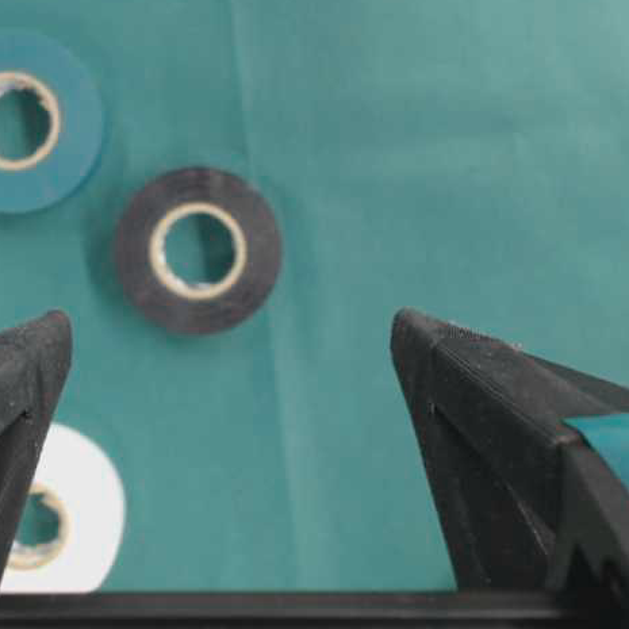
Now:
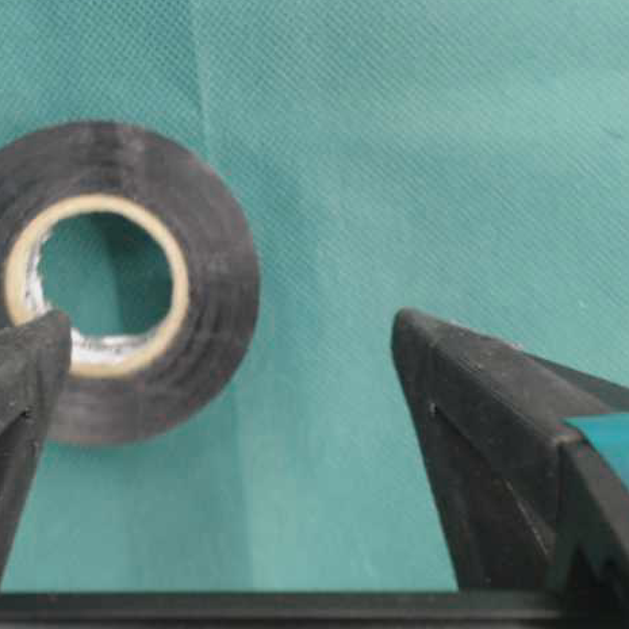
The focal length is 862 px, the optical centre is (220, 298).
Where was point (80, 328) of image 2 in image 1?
[185, 279]
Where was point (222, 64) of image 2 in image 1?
[260, 136]
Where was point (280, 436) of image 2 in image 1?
[296, 338]
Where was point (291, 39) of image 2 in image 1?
[296, 123]
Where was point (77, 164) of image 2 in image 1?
[187, 188]
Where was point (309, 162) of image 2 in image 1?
[307, 187]
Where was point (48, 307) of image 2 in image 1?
[170, 266]
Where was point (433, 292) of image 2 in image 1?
[378, 256]
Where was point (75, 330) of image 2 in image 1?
[183, 280]
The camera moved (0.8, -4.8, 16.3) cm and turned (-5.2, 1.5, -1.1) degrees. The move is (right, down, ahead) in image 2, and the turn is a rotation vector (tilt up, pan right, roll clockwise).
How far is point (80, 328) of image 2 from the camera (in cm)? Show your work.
Same point in image 1: (185, 279)
Lens distortion: small
Without the rotation = (185, 279) rotated by (5.2, -1.5, 1.1) degrees = (163, 199)
Disparity in y = 199 - 328 = -129 px
Pixels from centre = 199 - 298 = -99 px
Depth = (focal length * move down - pixels from centre * move ahead) / disparity = (862 * (-4.8) - (-99) * 16.3) / (-129) = (-4137.6 - (-1613.7)) / (-129) = -2523.9 / (-129) = 19.6 cm
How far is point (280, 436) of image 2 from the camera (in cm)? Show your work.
Same point in image 1: (296, 338)
Lens distortion: small
Without the rotation = (296, 338) rotated by (5.2, -1.5, 1.1) degrees = (273, 261)
Disparity in y = 261 - 436 = -175 px
Pixels from centre = 261 - 298 = -37 px
Depth = (focal length * move down - pixels from centre * move ahead) / disparity = (862 * (-4.8) - (-37) * 16.3) / (-175) = (-4137.6 - (-603.1)) / (-175) = -3534.5 / (-175) = 20.2 cm
